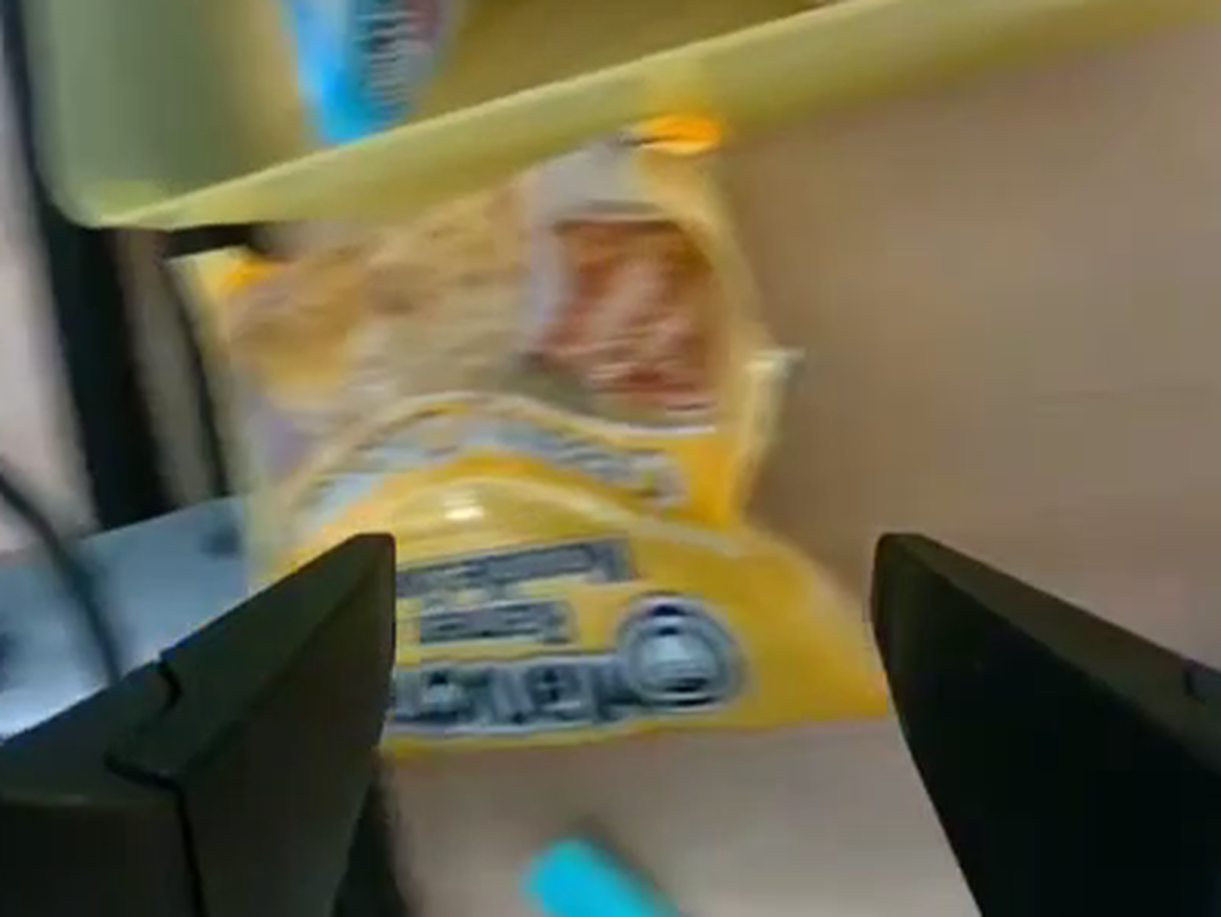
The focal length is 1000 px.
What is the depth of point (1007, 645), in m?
0.080
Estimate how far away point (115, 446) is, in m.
0.267
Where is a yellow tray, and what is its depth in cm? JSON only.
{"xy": [608, 38], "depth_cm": 20.8}
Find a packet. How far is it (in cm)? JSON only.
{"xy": [504, 363], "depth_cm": 16.9}
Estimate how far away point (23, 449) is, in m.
0.312
